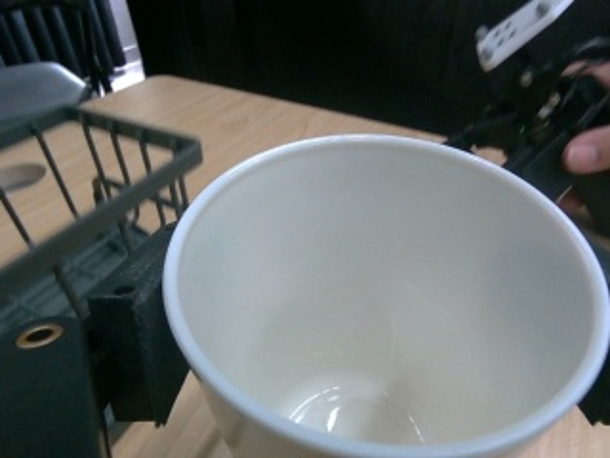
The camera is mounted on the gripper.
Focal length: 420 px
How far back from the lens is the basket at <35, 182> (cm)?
34.9 centimeters
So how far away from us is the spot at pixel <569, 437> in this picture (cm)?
17.7 centimeters
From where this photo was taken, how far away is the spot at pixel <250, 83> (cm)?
146.3 centimeters
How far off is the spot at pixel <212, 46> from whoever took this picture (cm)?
132.9 centimeters
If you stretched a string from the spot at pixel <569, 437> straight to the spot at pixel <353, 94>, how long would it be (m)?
1.199 meters
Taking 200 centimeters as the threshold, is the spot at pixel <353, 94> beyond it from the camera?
nope
